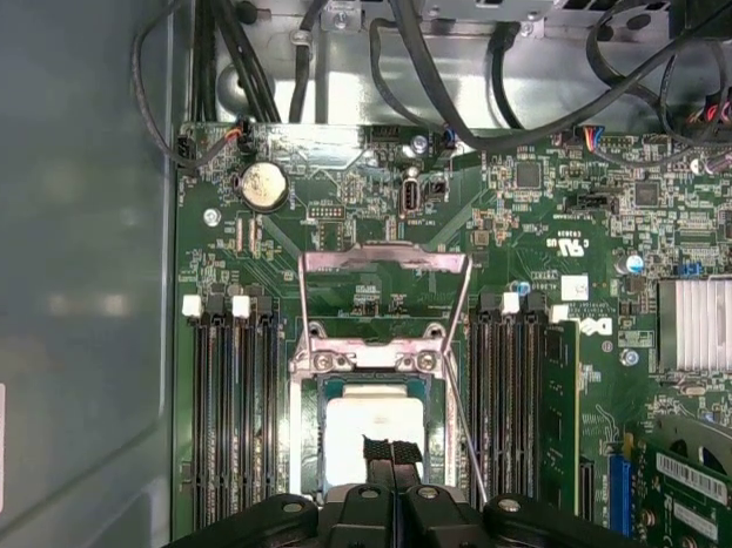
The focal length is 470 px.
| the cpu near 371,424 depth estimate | 201 mm |
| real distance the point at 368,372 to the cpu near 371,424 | 22 mm |
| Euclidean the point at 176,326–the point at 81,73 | 109 mm |
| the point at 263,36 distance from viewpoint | 233 mm |
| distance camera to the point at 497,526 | 96 mm |
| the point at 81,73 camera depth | 135 mm |
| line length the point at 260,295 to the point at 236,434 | 64 mm |
